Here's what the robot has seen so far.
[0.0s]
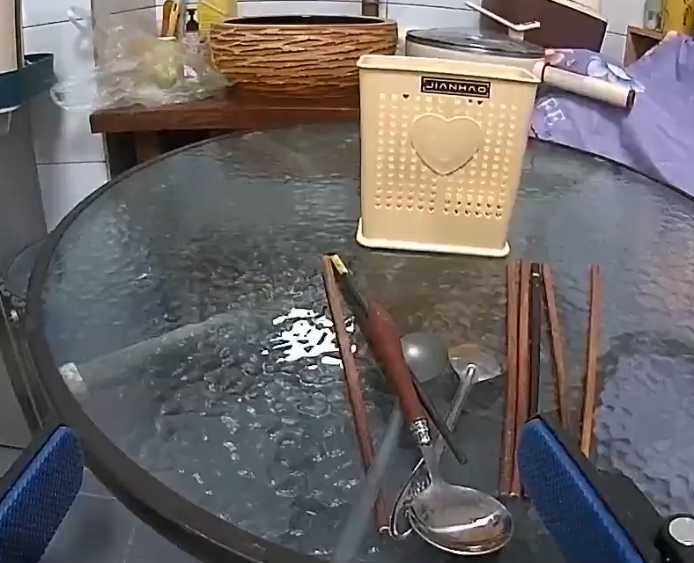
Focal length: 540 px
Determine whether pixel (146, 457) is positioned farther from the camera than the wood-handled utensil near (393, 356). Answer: No
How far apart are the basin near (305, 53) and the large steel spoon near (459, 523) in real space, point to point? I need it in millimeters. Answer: The distance is about 862 mm.
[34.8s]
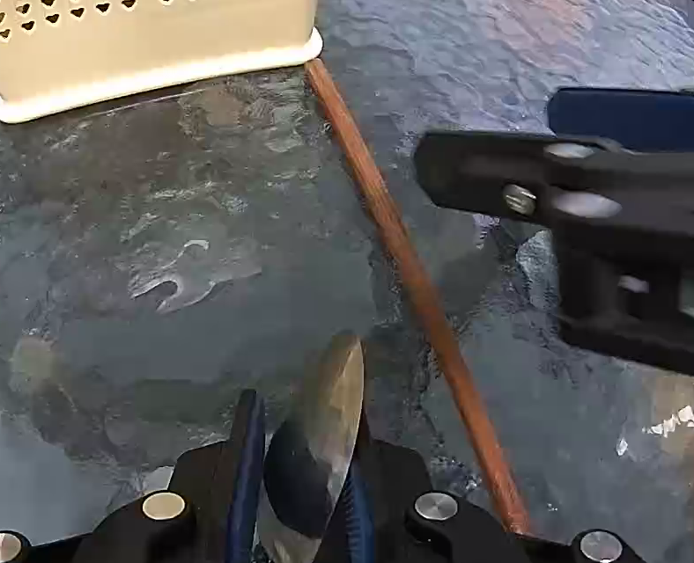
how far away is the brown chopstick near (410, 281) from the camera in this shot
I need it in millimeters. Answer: Estimated at 157 mm.
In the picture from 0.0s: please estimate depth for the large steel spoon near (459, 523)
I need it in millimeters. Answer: Close to 213 mm.
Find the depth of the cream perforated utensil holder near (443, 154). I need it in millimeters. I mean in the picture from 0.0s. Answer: 416 mm.
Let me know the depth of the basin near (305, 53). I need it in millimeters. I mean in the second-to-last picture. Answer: 898 mm or so.
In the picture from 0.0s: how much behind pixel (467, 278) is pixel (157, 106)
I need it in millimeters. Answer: Pixel (157, 106) sits 502 mm further back.
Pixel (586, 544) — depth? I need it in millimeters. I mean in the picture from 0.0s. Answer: Its depth is about 79 mm.
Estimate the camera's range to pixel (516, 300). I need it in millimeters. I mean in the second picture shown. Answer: About 160 mm.
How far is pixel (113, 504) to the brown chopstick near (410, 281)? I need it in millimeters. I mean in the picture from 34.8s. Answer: The distance is about 102 mm.
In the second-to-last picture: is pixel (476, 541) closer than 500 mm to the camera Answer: Yes
